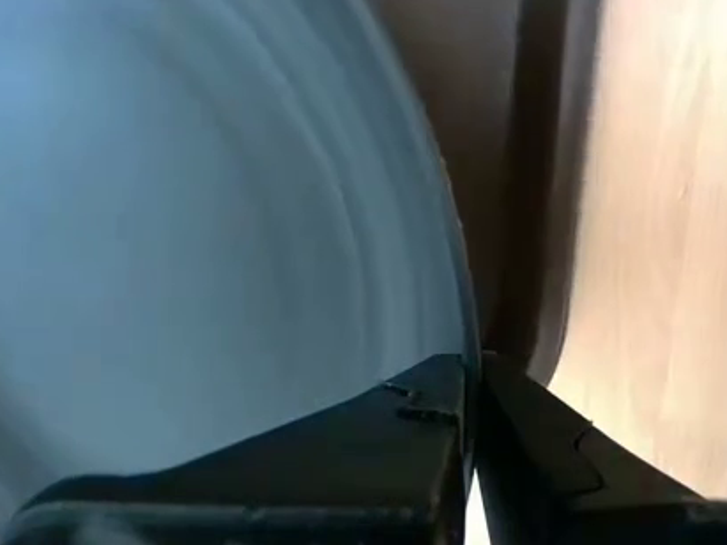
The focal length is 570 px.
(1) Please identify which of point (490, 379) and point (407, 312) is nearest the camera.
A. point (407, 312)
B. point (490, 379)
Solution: B. point (490, 379)
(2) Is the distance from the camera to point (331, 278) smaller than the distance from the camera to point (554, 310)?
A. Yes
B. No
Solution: A. Yes
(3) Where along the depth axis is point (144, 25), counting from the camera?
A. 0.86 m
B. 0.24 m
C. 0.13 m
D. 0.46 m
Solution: C. 0.13 m
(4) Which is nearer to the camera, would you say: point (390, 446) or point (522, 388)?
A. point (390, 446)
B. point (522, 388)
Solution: A. point (390, 446)
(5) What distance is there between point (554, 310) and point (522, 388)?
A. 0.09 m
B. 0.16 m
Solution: A. 0.09 m
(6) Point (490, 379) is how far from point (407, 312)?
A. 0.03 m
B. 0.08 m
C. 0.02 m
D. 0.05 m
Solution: A. 0.03 m
